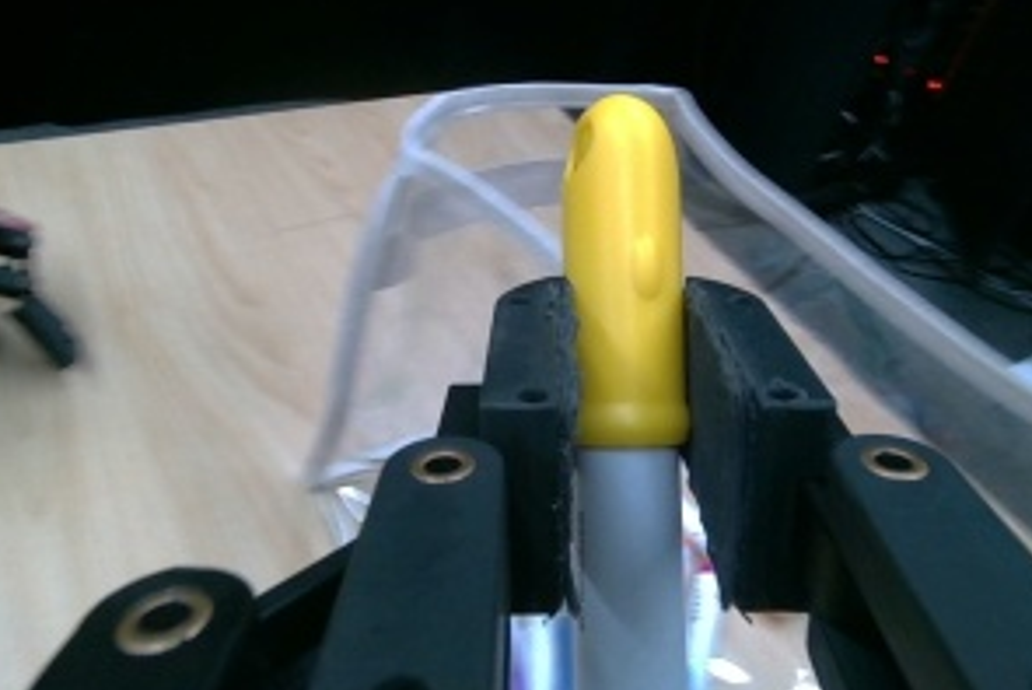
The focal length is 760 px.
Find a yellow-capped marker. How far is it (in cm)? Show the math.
Location: (620, 180)
Edge pixels: (568, 273), (680, 270)
Size in pixels = sqrt((680 - 568)**2 + (273 - 270)**2) = 112 px
Real size ~ 1.5 cm
Distance from the camera = focal length * real size / size in pixels = 760 * 1.5 / 112 = 10.2 cm
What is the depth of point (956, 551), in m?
0.06
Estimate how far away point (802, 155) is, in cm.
176.4
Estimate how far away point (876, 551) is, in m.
0.06
